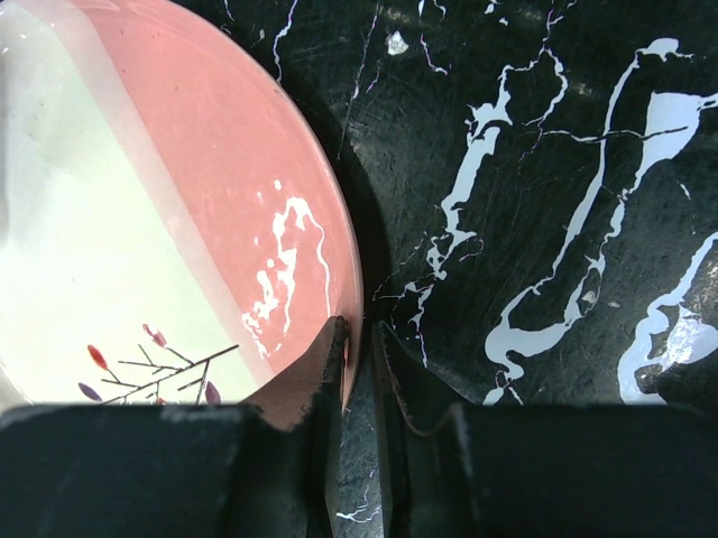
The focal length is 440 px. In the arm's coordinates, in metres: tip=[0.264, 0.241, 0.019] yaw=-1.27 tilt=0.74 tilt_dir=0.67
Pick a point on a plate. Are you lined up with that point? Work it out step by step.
Plate: at (135, 225)
Where the gripper would land if lowered straight down: (360, 328)
Error right in the picture ≈ -0.089 m
Error up in the picture ≈ 0.034 m
Picture right, in the arm's axes = (cos(yaw), sin(yaw)) = (cos(-1.27), sin(-1.27)) = (0.296, -0.955)
Picture up, in the arm's axes = (-sin(yaw), cos(yaw)) = (0.955, 0.296)
Move = error right × picture right + error up × picture up = -0.089 × (0.296, -0.955) + 0.034 × (0.955, 0.296) = (0.006, 0.095) m
Target = tip + move = (0.264, 0.241) + (0.006, 0.095) = (0.270, 0.336) m
Distance to move = √(0.006² + 0.095²) = 0.095 m
Lined up (within 0.02 m)? 0.095 ≥ 0.02, so no
